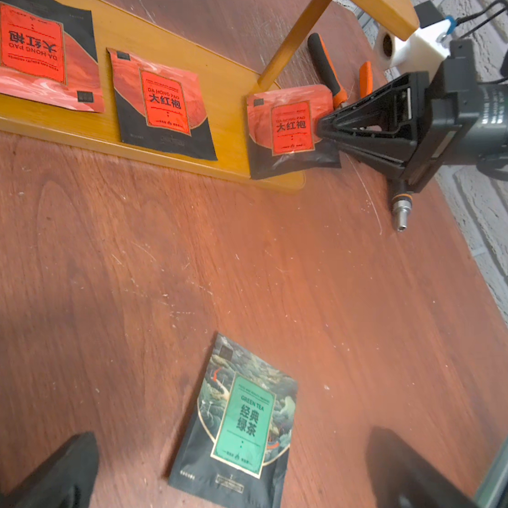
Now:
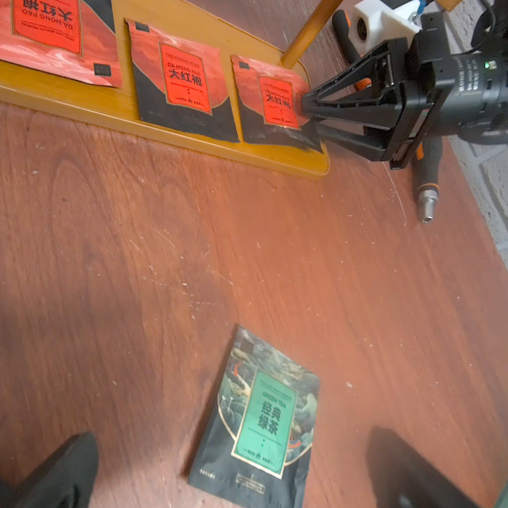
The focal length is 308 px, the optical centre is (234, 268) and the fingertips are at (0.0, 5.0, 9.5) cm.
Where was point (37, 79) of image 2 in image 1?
[23, 107]
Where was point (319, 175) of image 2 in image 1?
[296, 189]
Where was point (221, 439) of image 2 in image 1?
[201, 442]
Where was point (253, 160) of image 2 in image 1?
[232, 176]
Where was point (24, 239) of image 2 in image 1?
[10, 256]
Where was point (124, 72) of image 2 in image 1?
[106, 98]
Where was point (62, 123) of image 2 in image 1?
[47, 146]
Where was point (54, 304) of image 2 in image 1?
[39, 317]
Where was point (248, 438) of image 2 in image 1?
[227, 440]
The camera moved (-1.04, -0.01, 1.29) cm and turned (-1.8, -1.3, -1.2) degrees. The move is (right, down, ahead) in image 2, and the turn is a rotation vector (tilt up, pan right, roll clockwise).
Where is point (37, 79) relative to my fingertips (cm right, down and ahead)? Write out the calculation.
In image 1: (23, 107)
Lens distortion: small, but non-square pixels can throw off triangulation
Depth ≈ 17.9 cm
Right of the camera ≈ -11.5 cm
Down from the camera ≈ -10.3 cm
Offset = (right, down, depth) - fingertips = (-11.5, -10.3, 17.9) - (0.0, 5.0, 9.5) = (-11.5, -15.3, 8.4) cm
Between the fingers? no
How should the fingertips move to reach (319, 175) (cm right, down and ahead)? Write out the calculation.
In image 1: (296, 189)
Lens distortion: small, but non-square pixels can throw off triangulation
Depth ≈ 29.3 cm
Right of the camera ≈ 8.2 cm
Down from the camera ≈ -8.3 cm
Offset = (right, down, depth) - fingertips = (8.2, -8.3, 29.3) - (0.0, 5.0, 9.5) = (8.2, -13.3, 19.8) cm
Between the fingers? no
